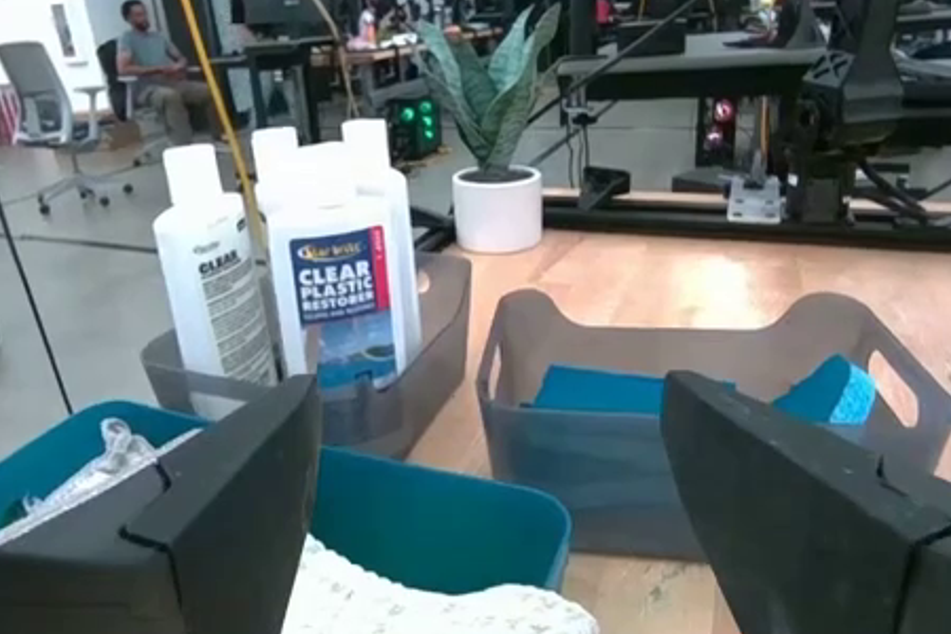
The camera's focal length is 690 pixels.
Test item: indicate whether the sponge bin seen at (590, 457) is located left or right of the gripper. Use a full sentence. To center on the sponge bin seen at (590, 457), the arm must translate right.
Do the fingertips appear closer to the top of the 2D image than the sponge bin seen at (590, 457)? Yes.
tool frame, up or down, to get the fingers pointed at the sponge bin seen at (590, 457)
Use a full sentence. In gripper coordinates, pointing straight at the sponge bin seen at (590, 457) requires the gripper to move down.
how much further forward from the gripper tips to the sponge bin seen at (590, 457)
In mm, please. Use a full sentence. Ignoring sideways offset, the sponge bin seen at (590, 457) is ahead of the fingertips along the gripper's axis by 175 mm.
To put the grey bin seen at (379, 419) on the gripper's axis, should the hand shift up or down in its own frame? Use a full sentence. To aim directly at the grey bin seen at (379, 419), the end effector must shift, in its own frame, down.
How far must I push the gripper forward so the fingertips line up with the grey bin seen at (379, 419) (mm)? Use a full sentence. In the gripper's forward direction, the gap from the tips to the grey bin seen at (379, 419) measures 227 mm.
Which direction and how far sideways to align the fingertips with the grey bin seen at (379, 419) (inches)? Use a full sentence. I need to move sideways to line up with the grey bin seen at (379, 419), and the move is 1.4 in to the left.
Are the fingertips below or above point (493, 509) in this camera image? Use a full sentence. The fingertips appear above point (493, 509) in the camera image.
